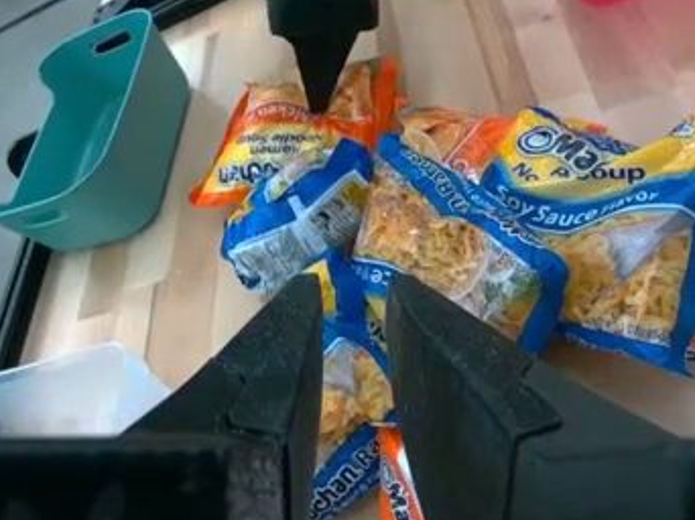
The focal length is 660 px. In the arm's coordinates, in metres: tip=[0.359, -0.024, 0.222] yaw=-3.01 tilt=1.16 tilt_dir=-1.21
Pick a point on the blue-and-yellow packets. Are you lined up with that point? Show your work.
Blue-and-yellow packets: pixel (531, 222)
Going straight down, the gripper lands: below the picture
Offset right in the picture ≈ 0.022 m
Offset up in the picture ≈ 0.123 m
Picture right, in the arm's axes = (cos(yaw), sin(yaw)) = (cos(-3.01), sin(-3.01)) = (-0.991, -0.131)
Picture up, in the arm's axes = (-sin(yaw), cos(yaw)) = (0.131, -0.991)
Move = offset right × picture right + offset up × picture up = 0.022 × (-0.991, -0.131) + 0.123 × (0.131, -0.991) = (-0.006, -0.125) m
Goal = tip + move = (0.359, -0.024) + (-0.006, -0.125) = (0.353, -0.149) m
Length of the move = √((-0.006)² + (-0.125)²) = 0.125 m
Lined up (within 0.02 m)? 0.125 ≥ 0.02, so no
